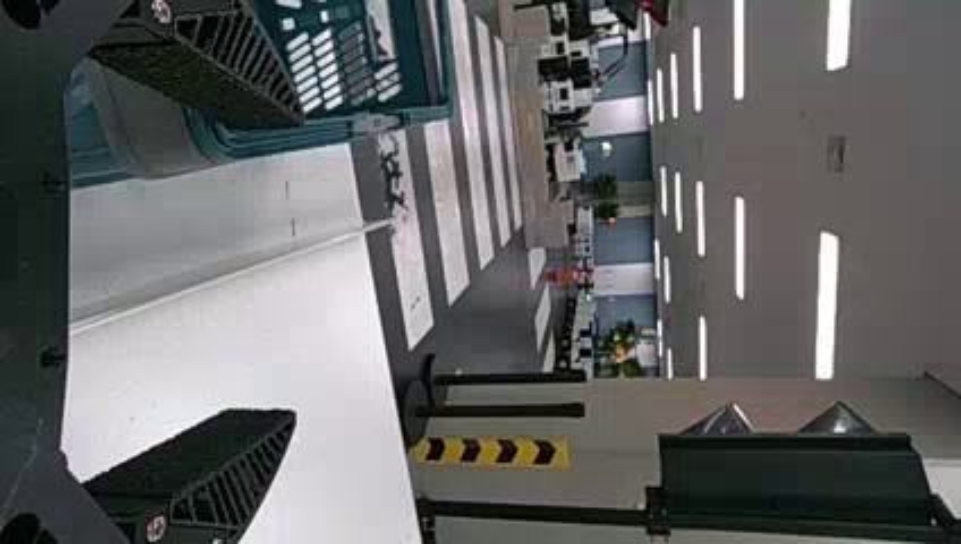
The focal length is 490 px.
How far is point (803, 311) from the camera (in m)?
4.199
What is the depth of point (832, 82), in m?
3.458
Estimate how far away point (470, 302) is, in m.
3.769
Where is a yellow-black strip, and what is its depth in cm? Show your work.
Location: (488, 452)
Edges: (418, 453), (567, 453)
Span in the image = 567 - 418 = 149 px
Real span: about 76.6 cm
Depth = focal length * real span / span in the image = 490 * 76.6 / 149 = 251.9 cm
